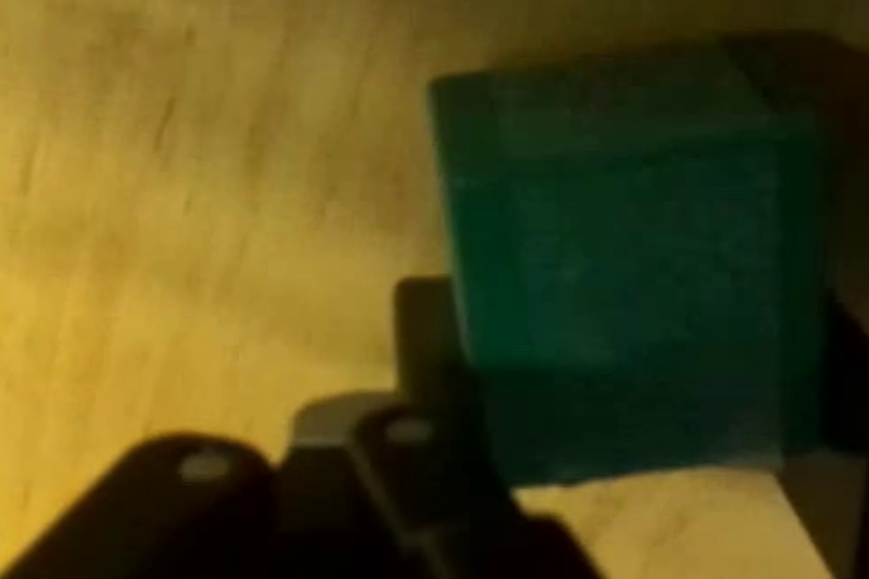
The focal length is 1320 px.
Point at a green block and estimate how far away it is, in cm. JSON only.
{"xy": [645, 267], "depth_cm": 13.7}
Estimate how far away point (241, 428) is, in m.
0.21
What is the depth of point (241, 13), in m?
0.17
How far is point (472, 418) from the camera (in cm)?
13.2
